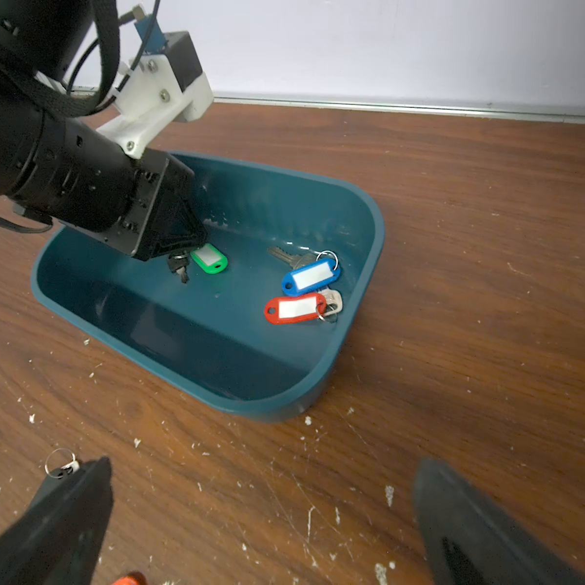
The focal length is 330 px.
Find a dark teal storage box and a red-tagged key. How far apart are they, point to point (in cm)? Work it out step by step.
Dark teal storage box: at (193, 332), depth ≈ 27.6 cm
Red-tagged key: at (288, 309), depth ≈ 25.7 cm
Difference in the image plane ≈ 7.9 cm
Depth difference = 27.6 − 25.7 = 1.9 cm
Straight-line distance = √(difference in the image plane² + depth difference²) = √(7.9² + 1.9²) = 8.1 cm
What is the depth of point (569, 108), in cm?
31.5
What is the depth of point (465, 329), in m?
0.230
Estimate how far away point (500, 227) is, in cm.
27.1
